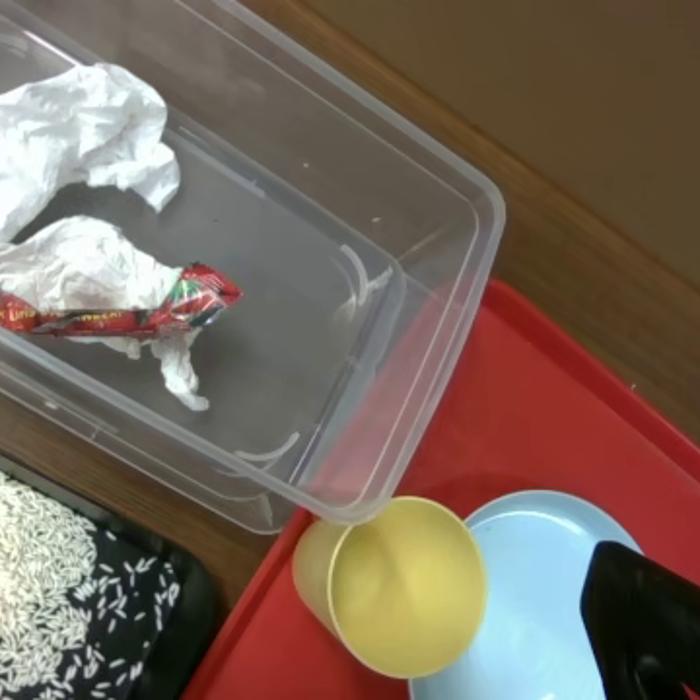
depth of the red wrapper	30.2 centimeters
the yellow cup from fingertips, gripper axes	right: 5.6 centimeters; down: 17.6 centimeters; forward: 16.6 centimeters
the pale blue plate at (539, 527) offset from fingertips along pointing direction	23.6 centimeters
